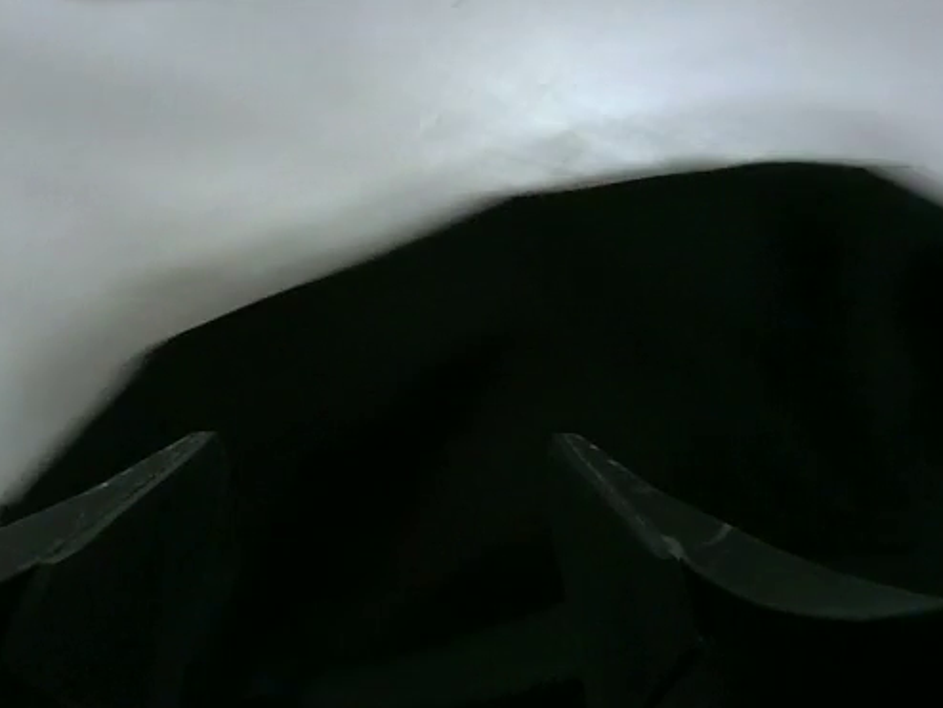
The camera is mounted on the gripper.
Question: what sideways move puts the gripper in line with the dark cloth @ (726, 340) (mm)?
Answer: The lateral offset of the dark cloth @ (726, 340) from the gripper fingertips is 103 mm to the right.

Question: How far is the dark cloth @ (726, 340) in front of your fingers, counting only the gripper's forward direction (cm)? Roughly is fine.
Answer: Along the gripper's pointing direction, the dark cloth @ (726, 340) lies ahead of the fingertips by 8 cm.

